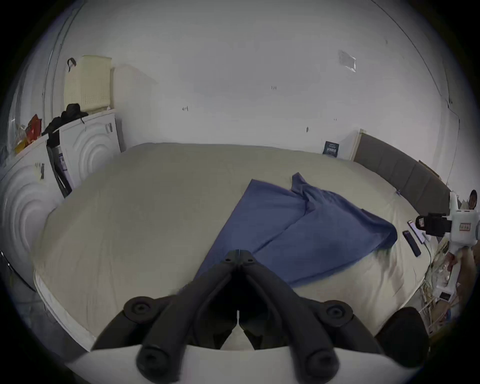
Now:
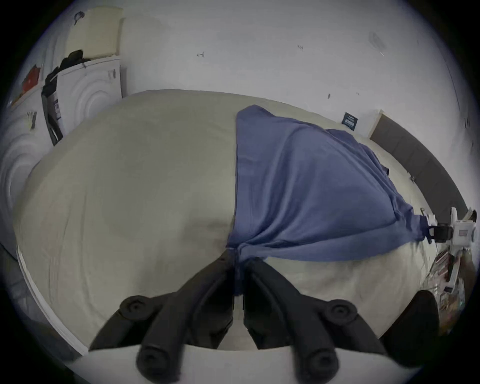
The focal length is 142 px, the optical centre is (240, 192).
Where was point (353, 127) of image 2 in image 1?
[335, 153]
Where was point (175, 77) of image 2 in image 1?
[167, 130]
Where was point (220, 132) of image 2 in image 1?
[203, 202]
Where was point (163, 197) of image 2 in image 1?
[167, 262]
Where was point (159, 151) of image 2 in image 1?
[159, 224]
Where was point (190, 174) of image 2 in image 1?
[182, 245]
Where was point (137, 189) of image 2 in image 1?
[148, 256]
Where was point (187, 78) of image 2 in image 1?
[177, 131]
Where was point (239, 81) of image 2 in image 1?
[223, 131]
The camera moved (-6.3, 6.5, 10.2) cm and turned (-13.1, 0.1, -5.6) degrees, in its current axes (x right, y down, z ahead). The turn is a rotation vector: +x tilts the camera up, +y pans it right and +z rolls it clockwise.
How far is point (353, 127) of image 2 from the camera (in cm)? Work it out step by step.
Match in image 1: (335, 153)
Lens distortion: too large to triangulate
Depth ~ 94.0 cm
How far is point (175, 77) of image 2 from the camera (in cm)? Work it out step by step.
Match in image 1: (167, 130)
Lens distortion: too large to triangulate
Depth ~ 71.9 cm
